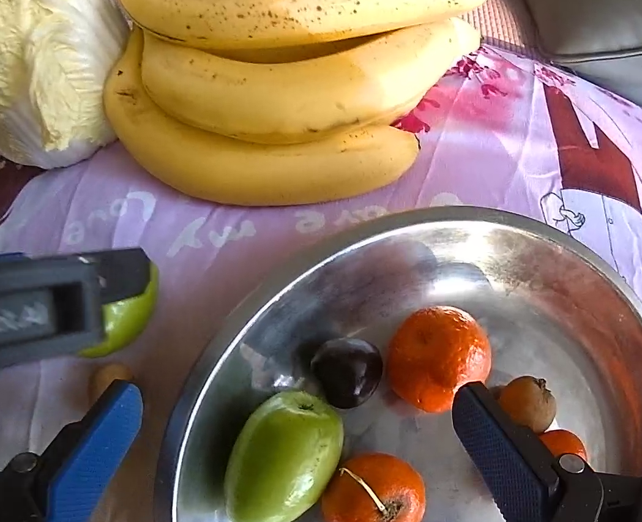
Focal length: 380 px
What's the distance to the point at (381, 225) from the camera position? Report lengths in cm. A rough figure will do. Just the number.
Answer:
14
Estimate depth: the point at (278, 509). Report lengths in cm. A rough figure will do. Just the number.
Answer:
10
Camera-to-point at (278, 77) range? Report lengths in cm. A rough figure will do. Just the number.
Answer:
14
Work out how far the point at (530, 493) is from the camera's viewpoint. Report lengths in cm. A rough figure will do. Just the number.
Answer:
6
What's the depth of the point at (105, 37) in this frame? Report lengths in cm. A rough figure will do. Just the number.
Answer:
14
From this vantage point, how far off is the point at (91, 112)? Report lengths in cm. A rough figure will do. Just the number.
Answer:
16
